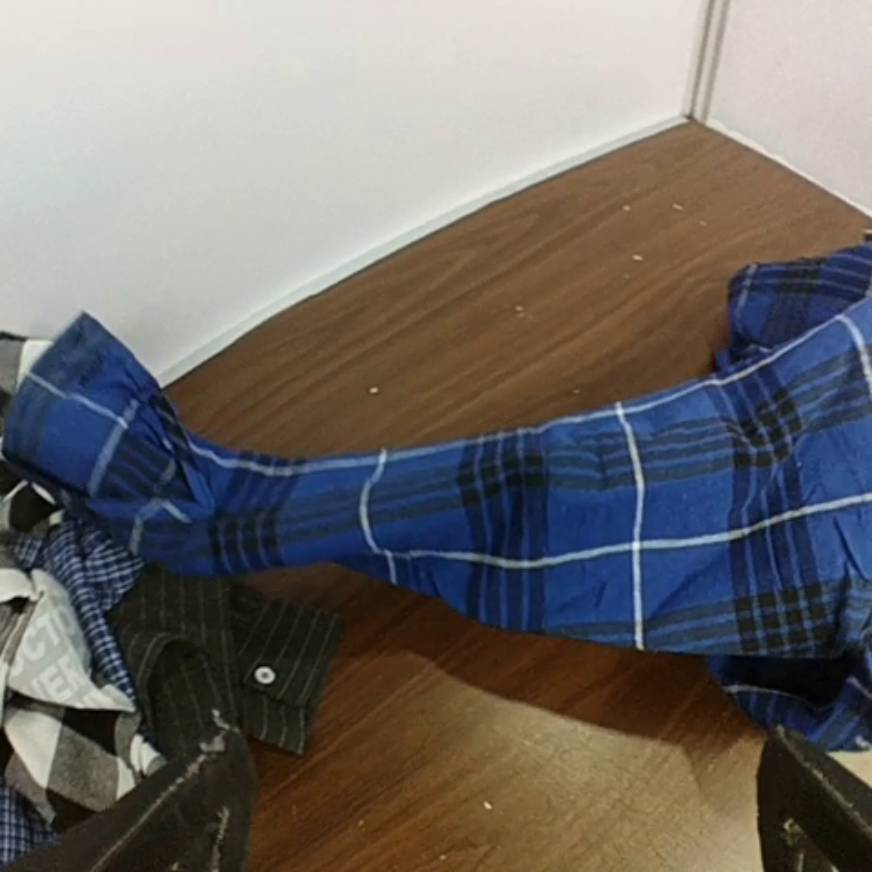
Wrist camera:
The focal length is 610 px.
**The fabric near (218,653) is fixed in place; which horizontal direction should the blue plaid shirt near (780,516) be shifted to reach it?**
Left

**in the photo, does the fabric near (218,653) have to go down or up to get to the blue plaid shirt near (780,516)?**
Up

